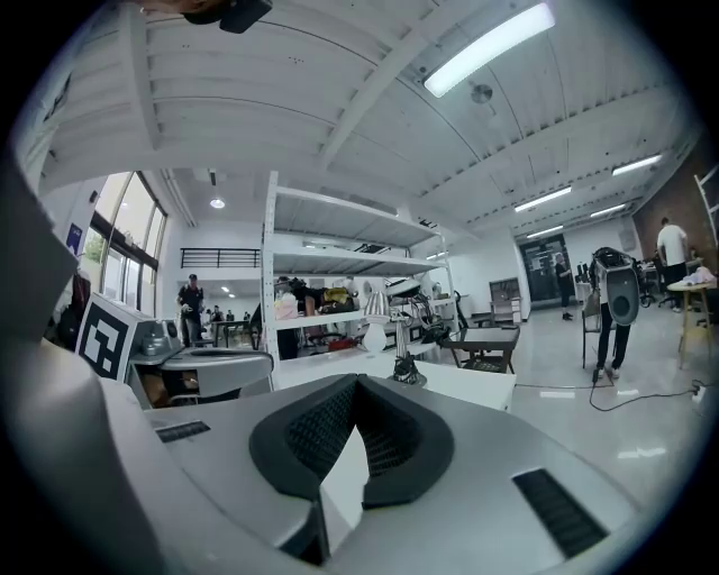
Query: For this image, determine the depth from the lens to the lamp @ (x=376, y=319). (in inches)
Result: 13.6
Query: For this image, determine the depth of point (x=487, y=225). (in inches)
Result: 137.9
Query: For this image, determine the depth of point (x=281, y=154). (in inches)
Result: 58.6
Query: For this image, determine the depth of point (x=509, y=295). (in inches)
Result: 148.0
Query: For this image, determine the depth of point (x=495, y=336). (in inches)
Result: 47.2
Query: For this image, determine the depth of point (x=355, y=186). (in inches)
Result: 80.3
